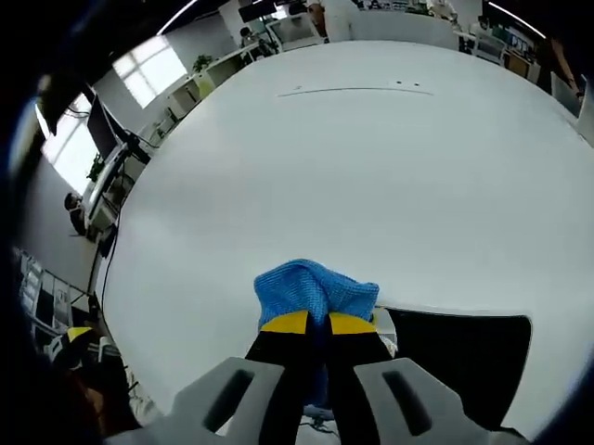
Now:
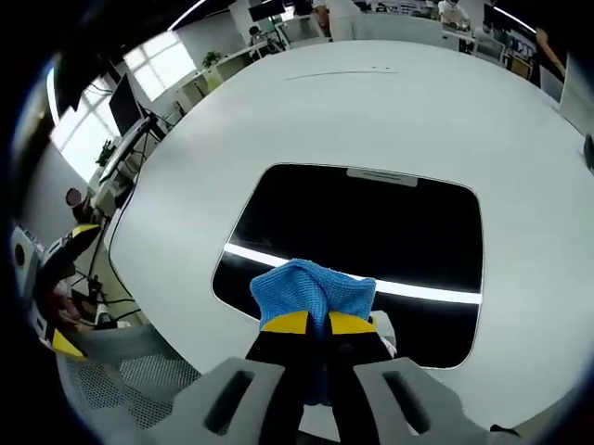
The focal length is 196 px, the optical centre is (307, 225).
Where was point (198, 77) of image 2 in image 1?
[189, 82]
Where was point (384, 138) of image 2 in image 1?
[449, 243]
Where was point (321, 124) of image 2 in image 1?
[355, 203]
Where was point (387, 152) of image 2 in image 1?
[453, 273]
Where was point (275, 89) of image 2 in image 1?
[272, 113]
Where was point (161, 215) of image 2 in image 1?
[149, 311]
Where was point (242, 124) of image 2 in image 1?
[231, 179]
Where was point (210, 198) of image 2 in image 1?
[204, 319]
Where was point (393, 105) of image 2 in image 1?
[448, 163]
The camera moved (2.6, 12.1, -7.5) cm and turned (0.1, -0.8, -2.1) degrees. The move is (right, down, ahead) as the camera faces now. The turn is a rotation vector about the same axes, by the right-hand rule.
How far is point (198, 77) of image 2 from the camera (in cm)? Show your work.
In image 1: (189, 82)
Lens distortion: too large to triangulate
Depth ≈ 283.3 cm
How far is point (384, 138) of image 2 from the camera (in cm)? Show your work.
In image 1: (449, 243)
Lens distortion: too large to triangulate
Depth ≈ 20.1 cm
